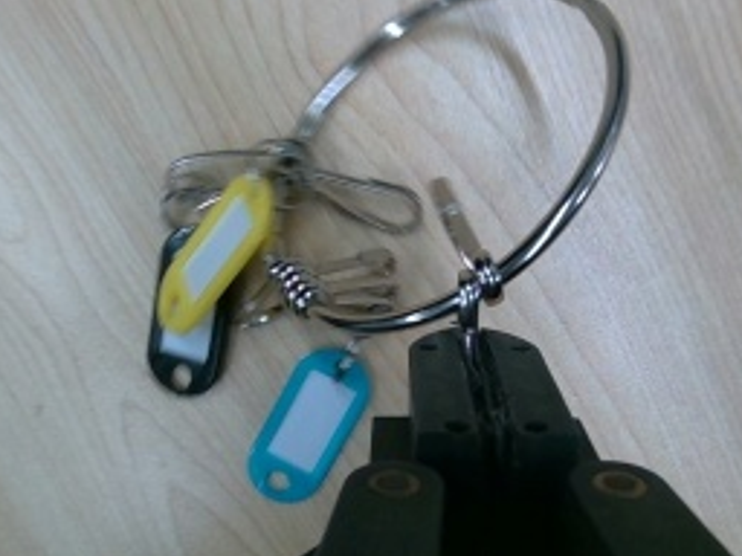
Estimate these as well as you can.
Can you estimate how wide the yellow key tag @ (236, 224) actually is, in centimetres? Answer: 1.3 centimetres
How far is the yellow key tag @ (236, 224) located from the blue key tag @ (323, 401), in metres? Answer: 0.049 metres
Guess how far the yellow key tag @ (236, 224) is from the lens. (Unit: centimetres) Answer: 14.4 centimetres
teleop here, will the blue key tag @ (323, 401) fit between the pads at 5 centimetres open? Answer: yes
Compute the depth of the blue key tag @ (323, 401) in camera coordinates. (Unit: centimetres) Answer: 16.2 centimetres
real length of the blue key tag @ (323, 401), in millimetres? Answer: 44 millimetres
